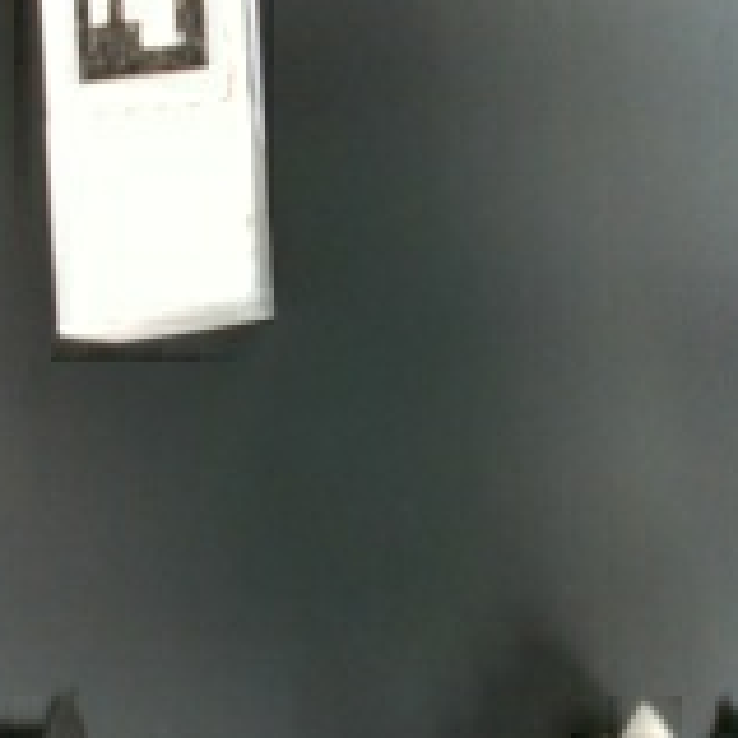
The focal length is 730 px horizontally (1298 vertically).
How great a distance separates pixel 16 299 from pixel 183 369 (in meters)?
0.03

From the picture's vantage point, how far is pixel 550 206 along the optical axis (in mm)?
143

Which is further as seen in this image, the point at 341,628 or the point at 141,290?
the point at 341,628

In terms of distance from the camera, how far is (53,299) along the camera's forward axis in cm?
13.8

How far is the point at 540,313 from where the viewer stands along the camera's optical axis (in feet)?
0.47

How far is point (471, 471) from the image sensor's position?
0.14 m

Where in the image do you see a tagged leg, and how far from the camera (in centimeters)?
(155,113), 10.9 centimeters

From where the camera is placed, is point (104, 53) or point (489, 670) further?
point (489, 670)

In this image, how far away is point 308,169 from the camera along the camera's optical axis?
140mm

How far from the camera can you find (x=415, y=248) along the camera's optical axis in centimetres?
14.2

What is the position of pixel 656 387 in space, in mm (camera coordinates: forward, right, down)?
(144, 56, 2)

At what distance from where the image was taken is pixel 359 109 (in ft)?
0.46

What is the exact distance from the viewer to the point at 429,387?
14.2 cm

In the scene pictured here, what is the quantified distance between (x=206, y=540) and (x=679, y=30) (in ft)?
0.35

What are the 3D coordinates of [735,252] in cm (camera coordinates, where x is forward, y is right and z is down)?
(14.5, 7.1, -1.3)

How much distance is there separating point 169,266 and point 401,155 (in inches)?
2.00

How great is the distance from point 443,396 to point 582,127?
0.04 m
